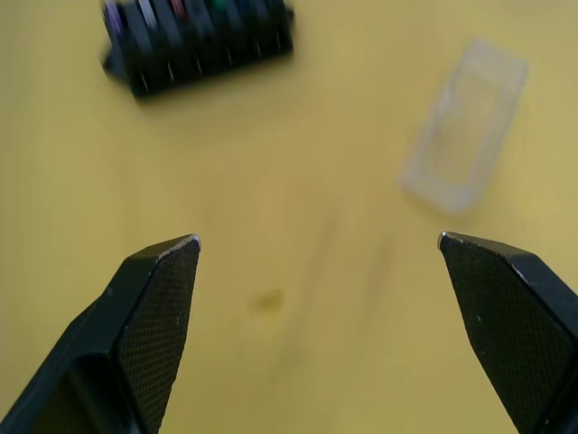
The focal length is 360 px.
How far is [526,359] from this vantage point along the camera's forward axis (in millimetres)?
66

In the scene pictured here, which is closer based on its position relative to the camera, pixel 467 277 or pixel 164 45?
pixel 467 277

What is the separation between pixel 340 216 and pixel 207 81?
0.105 m

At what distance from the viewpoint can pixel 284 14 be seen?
0.182 meters

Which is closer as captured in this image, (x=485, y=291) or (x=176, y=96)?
(x=485, y=291)

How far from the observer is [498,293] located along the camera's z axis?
0.074 m

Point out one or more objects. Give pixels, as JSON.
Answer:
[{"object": "box", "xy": [464, 127]}]

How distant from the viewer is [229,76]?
197 millimetres

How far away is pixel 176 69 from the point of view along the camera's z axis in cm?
17.9

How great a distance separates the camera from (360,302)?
16.5 centimetres

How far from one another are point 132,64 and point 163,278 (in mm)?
138

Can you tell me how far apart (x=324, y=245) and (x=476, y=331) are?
0.315ft

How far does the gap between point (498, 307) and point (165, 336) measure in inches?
2.82

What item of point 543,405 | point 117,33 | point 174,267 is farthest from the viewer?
point 117,33

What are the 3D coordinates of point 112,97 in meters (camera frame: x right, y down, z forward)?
(-0.096, -0.065, 0.190)

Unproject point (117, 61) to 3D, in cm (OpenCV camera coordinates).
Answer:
(-8.7, -7.9, 17.6)

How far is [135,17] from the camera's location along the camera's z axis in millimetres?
168

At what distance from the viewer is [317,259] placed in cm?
17.3
